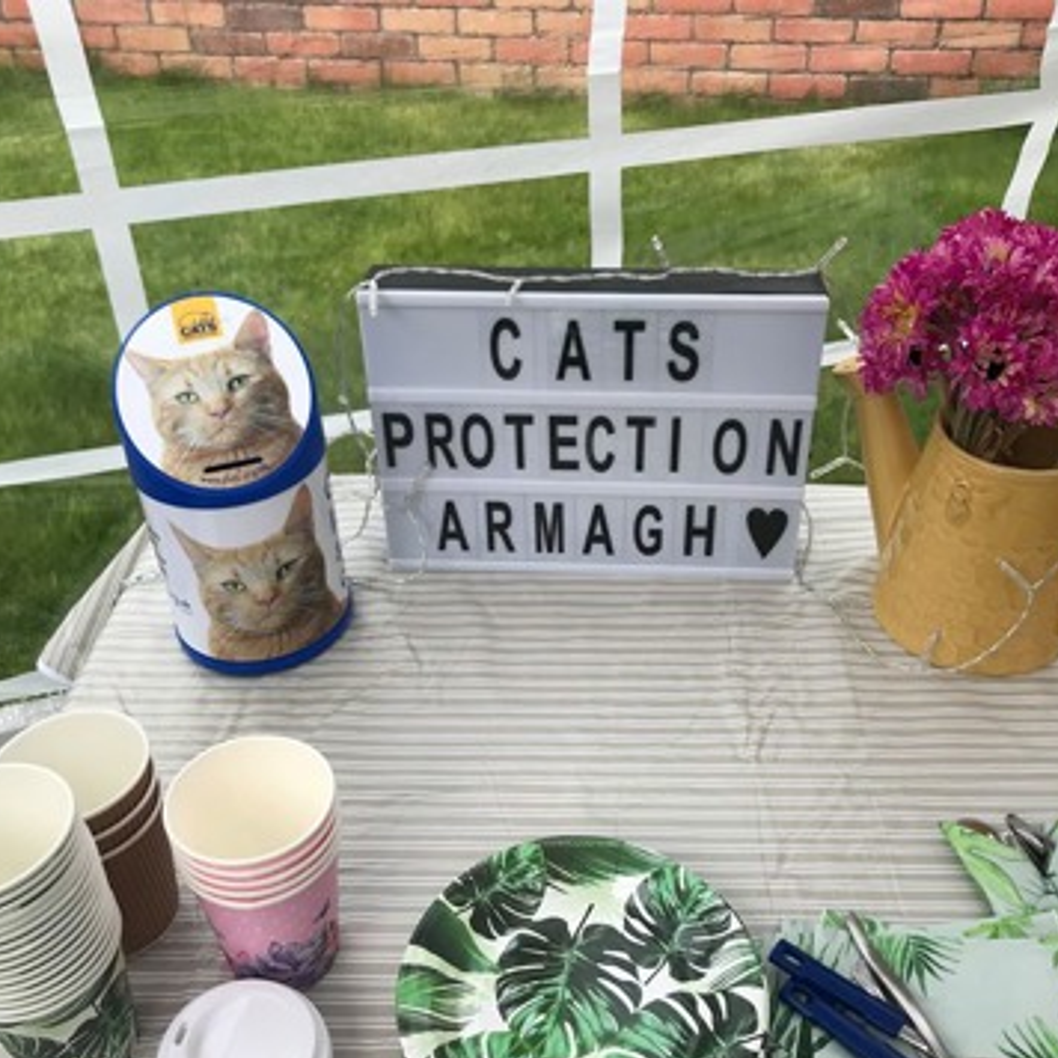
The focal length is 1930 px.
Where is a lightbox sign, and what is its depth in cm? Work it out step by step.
Pixel: (595, 417)
Opposite edges: (375, 411), (809, 423)
Size in pixels = √((809 − 375)² + (423 − 411)²) = 434 px
Actual size ≈ 28.1 cm
Distance = focal length × actual size ÷ size in pixels = 1930 × 28.1 ÷ 434 = 125.0 cm
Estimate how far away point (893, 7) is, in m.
1.679
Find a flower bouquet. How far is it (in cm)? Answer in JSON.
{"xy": [1008, 331], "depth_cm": 106.5}
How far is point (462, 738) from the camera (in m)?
1.197
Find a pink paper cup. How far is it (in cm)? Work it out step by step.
Pixel: (280, 931)
Opposite edges: (218, 940), (340, 922)
Size in pixels = √((340 − 218)² + (940 − 922)²) = 123 px
Actual size ≈ 6.4 cm
Distance = focal length × actual size ÷ size in pixels = 1930 × 6.4 ÷ 123 = 100.4 cm
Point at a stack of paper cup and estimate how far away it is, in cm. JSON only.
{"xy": [19, 919], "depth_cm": 89.0}
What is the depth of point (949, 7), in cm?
166.6
